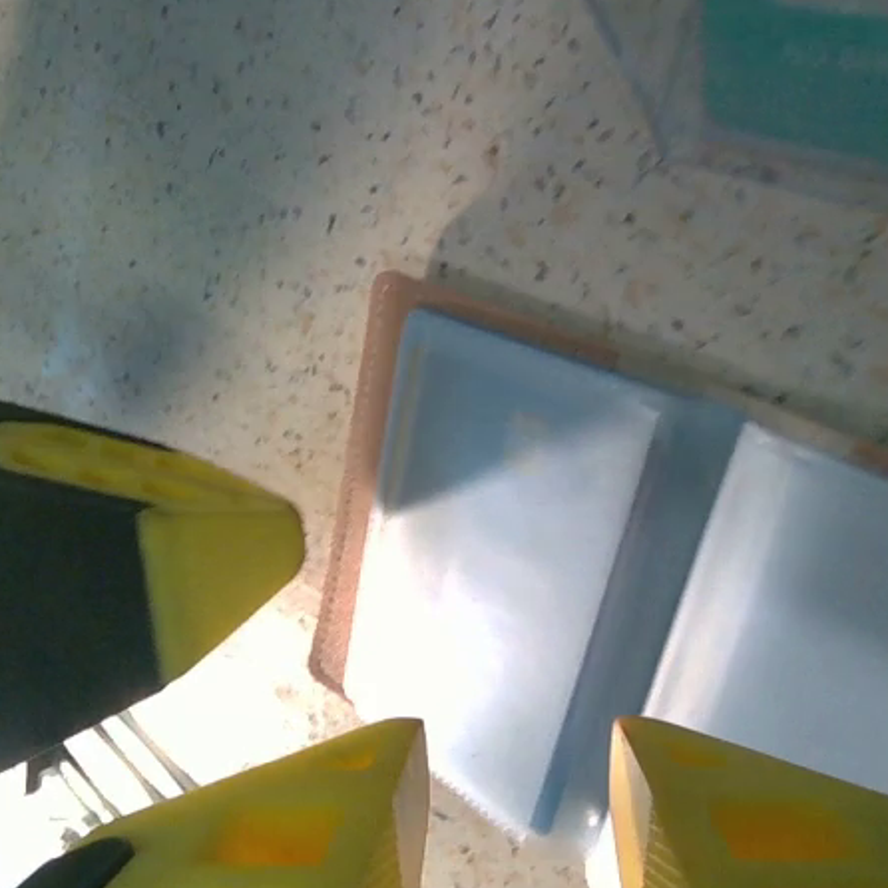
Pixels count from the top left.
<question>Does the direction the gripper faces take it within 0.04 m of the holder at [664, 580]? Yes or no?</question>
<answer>Yes</answer>
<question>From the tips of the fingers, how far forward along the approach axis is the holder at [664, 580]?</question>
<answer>Estimated 4 cm.</answer>
